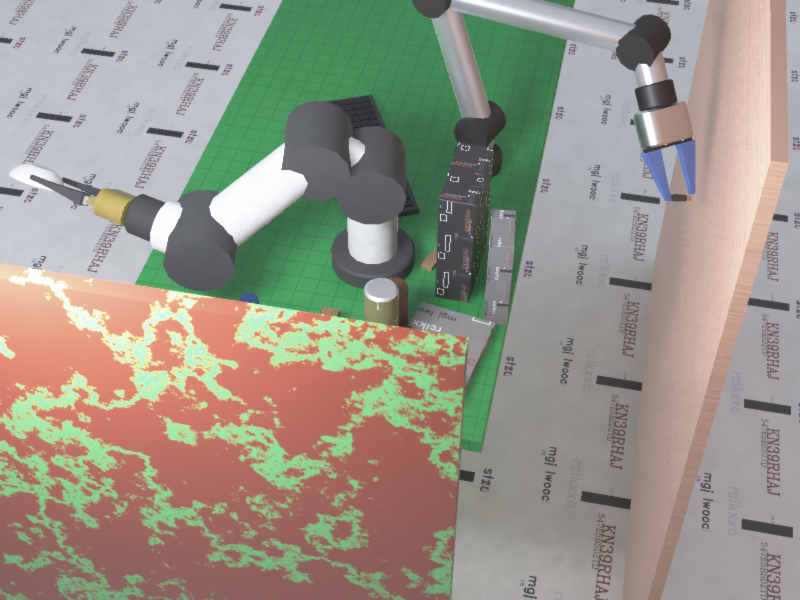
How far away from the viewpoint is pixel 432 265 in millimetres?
2104

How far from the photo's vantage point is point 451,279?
6.648 ft

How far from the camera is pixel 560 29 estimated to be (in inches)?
81.31

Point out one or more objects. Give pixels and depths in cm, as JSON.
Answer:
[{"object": "bowl", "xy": [37, 171], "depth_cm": 196.6}]

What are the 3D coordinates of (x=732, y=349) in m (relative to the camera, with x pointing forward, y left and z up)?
(1.594, -0.430, -0.064)

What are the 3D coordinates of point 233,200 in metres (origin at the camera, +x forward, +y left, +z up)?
(1.897, 0.257, 0.153)

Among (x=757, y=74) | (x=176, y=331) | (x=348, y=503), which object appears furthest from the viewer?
(x=757, y=74)

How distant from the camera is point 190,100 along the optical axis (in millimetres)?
3866

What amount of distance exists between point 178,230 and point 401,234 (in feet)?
1.374

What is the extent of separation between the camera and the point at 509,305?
2.052 meters

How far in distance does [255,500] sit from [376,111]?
1.147 m

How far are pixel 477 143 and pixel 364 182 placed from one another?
37.1cm

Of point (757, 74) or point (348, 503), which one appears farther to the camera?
point (757, 74)

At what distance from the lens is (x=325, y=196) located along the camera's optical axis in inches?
76.43

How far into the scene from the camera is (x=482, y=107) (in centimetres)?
219.9

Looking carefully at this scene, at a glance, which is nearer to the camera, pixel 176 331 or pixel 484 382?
pixel 176 331

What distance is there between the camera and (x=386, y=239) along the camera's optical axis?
2039 millimetres

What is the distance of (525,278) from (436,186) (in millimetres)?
1087
